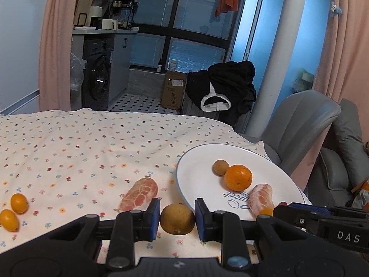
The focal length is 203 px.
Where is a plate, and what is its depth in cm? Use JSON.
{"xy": [197, 174], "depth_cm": 31.1}
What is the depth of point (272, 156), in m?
1.095
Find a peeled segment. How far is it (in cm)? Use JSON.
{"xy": [261, 199], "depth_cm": 27.4}
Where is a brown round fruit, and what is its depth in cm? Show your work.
Position in the image: (177, 219)
Edge pixels: (177, 204), (177, 235)
Apparent size = 235 − 204 = 31 px
True size ≈ 2.2 cm
Distance = focal length × true size / apparent size = 203 × 2.2 / 31 = 14.4 cm
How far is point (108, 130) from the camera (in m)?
0.393
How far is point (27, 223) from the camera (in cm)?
18.5
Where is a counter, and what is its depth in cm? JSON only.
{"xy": [72, 153], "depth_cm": 31.4}
